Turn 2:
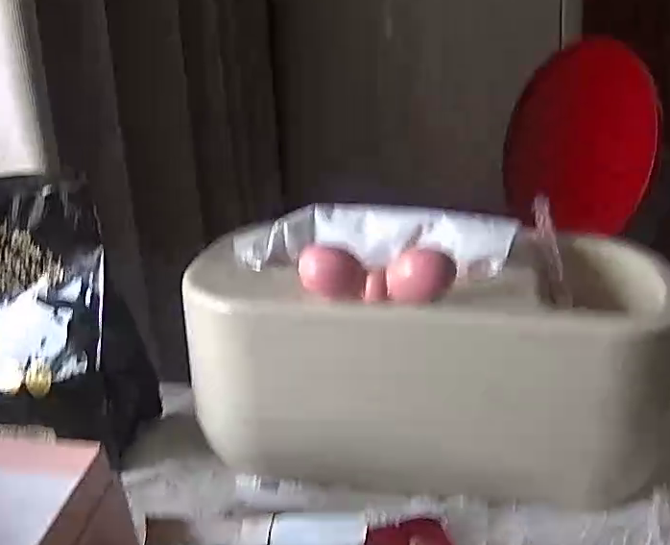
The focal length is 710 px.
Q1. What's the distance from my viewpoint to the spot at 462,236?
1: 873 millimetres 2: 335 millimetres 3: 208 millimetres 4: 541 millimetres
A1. 2

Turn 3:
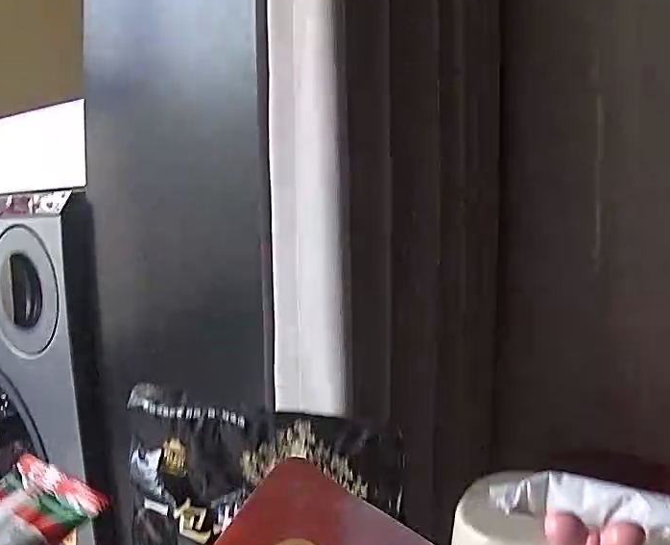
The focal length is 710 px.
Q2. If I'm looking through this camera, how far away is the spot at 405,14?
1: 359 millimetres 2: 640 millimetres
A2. 2

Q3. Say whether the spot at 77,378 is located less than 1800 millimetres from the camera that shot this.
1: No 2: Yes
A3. 2

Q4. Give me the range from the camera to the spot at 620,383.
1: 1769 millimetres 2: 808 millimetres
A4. 2

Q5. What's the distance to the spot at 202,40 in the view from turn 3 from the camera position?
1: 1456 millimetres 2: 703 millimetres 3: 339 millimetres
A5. 2

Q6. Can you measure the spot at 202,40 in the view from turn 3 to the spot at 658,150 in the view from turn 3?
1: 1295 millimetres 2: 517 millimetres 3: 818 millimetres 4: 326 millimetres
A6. 2

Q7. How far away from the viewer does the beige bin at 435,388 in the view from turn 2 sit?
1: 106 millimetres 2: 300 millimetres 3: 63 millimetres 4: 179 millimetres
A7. 2

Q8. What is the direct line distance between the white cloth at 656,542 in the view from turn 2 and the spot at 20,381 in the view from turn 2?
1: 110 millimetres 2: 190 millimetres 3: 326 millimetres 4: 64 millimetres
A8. 3

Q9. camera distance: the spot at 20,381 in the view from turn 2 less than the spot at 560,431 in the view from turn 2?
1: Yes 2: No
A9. 2

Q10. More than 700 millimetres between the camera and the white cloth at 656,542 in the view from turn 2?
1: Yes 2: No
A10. 2

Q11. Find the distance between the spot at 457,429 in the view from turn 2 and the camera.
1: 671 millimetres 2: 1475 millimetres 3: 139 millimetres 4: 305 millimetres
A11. 4

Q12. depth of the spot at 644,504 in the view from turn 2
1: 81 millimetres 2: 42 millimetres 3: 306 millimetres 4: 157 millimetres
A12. 3

